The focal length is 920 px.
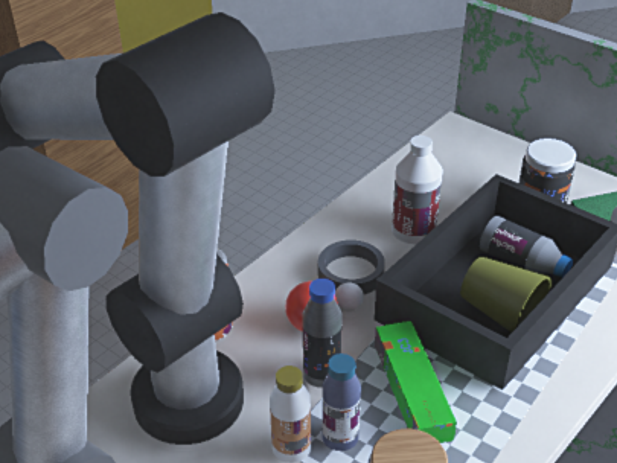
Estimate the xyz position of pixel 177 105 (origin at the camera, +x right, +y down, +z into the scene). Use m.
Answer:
(-0.106, -0.101, 0.749)

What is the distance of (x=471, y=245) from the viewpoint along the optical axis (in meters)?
1.374

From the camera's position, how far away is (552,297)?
1183 mm

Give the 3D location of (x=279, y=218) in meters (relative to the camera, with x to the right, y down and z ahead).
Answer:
(-0.089, -0.039, 2.831)

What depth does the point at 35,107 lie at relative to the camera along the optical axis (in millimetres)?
933

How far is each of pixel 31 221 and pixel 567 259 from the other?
801mm

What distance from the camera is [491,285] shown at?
1.204m

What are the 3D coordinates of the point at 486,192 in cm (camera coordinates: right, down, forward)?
(25.8, -5.6, 135.5)

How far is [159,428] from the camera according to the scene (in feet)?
3.552

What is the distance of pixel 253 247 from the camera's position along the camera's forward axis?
272.7 cm

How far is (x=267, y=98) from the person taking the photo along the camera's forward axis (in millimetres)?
816

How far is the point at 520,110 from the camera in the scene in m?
1.613

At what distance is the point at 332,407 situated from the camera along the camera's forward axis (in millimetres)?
1041
